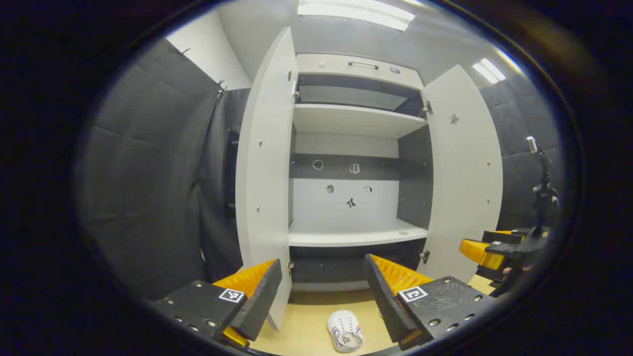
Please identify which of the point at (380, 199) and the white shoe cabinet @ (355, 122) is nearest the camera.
The white shoe cabinet @ (355, 122)
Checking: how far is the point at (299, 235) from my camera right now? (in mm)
446 millimetres
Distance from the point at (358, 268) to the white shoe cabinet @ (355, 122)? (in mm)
639 millimetres
